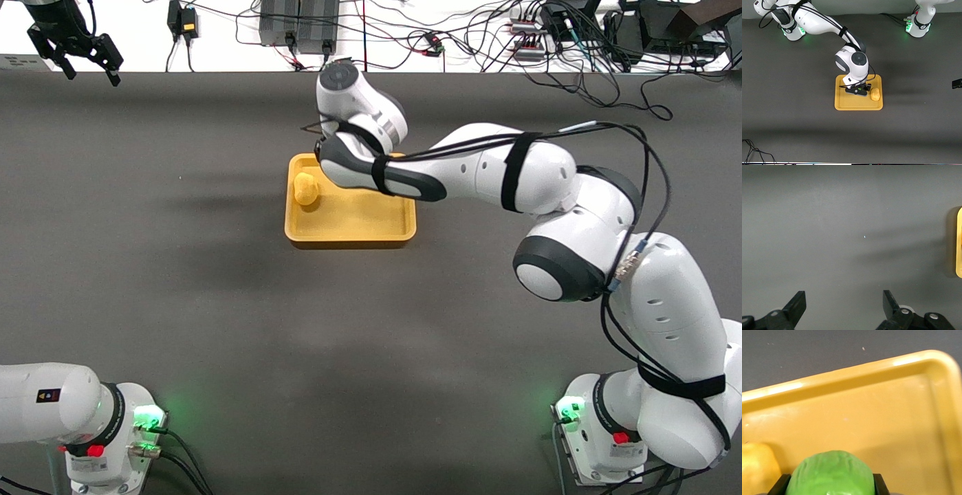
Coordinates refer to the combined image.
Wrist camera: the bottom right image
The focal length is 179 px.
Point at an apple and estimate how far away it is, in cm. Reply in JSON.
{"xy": [827, 491], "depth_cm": 11.9}
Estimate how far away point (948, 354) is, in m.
0.248
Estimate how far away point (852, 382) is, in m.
0.238
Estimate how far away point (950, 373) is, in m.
0.224
